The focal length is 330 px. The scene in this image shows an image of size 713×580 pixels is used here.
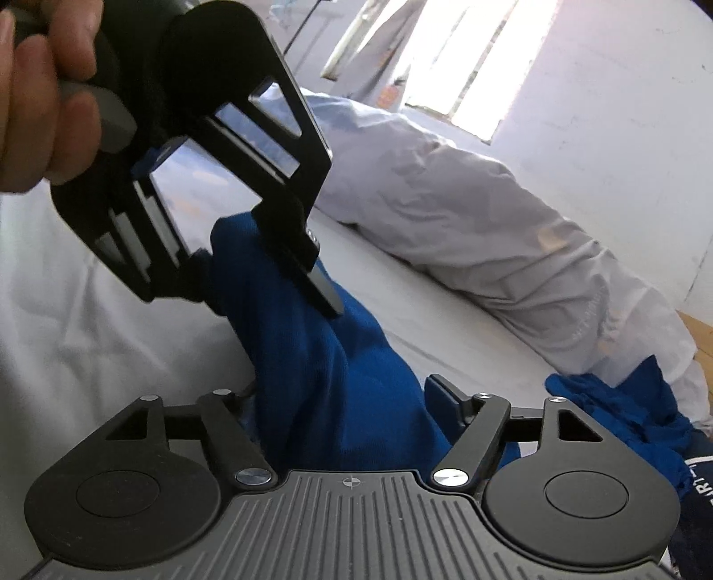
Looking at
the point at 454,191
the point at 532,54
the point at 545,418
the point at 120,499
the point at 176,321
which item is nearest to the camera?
the point at 120,499

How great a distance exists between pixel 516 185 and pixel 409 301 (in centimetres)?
45.2

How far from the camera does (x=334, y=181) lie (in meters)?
0.701

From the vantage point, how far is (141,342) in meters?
0.174

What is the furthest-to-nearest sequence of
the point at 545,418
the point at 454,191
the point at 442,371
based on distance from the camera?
1. the point at 454,191
2. the point at 442,371
3. the point at 545,418

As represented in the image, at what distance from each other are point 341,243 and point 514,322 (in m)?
0.405

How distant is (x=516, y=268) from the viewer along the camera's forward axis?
64.9cm

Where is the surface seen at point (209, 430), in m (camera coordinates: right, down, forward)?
(-0.034, 0.031, 0.071)

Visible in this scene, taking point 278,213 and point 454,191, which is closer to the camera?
point 278,213

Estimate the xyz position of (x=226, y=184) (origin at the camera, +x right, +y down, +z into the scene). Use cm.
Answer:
(-23.4, -21.6, 57.2)

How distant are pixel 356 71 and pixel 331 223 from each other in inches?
39.64

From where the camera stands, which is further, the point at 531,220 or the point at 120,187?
the point at 531,220

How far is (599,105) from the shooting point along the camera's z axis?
0.909m

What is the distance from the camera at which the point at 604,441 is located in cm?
5.8

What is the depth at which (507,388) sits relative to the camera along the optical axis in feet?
1.270

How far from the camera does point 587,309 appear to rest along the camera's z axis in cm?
59.7

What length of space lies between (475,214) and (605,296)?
0.351 meters

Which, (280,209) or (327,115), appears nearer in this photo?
(280,209)

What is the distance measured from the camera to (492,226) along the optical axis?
0.670 meters

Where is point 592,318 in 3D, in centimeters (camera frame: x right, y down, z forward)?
(51.5, 4.0, 58.8)

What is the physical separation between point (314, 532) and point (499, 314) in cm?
71.1

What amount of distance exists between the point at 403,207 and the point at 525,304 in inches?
13.07

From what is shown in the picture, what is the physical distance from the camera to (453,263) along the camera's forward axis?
0.660 meters
